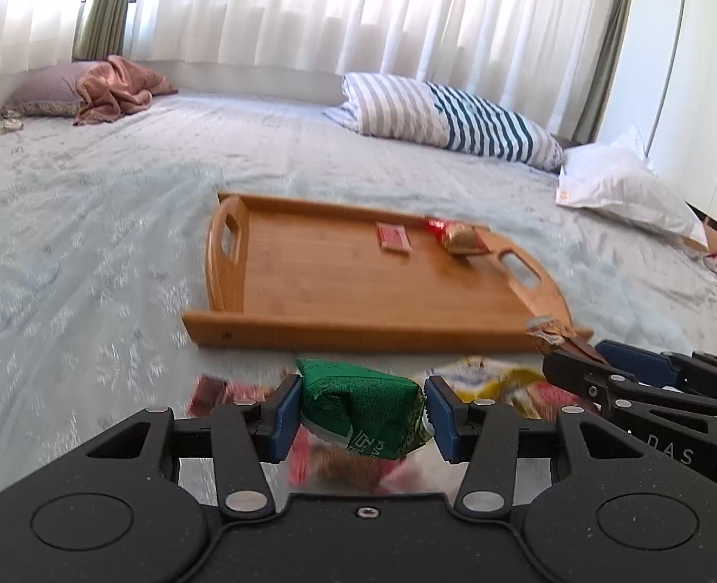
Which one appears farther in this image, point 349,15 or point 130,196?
point 349,15

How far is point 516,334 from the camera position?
1.087ft

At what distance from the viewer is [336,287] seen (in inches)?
14.45

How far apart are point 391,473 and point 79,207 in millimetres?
435

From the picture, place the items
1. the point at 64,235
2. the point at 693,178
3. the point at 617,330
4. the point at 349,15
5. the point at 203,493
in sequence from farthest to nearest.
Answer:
the point at 349,15
the point at 693,178
the point at 617,330
the point at 64,235
the point at 203,493

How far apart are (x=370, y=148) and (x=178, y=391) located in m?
0.91

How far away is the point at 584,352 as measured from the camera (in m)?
0.19

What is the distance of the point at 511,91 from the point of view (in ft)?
5.31

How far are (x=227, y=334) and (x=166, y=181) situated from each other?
0.31 metres

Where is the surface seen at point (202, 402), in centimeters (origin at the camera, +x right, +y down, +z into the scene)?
(-9.1, 6.4, 21.8)

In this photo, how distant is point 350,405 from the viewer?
0.14 metres

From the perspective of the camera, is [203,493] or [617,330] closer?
[203,493]

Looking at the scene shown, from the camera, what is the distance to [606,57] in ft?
4.87

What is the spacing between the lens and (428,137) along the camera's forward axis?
48.72 inches

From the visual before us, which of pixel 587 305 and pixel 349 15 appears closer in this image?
pixel 587 305

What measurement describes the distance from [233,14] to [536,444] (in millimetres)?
1792

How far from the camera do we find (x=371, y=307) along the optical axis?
352mm

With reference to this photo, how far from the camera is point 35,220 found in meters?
0.35

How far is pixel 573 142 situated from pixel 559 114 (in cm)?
18.0

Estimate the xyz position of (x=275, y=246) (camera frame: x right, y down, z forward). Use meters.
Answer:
(-0.085, -0.046, 0.407)

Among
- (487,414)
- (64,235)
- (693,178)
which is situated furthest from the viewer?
(693,178)

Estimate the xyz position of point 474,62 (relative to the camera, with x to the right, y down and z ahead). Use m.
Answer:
(0.516, -1.026, 1.555)

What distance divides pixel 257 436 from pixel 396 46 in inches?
69.18
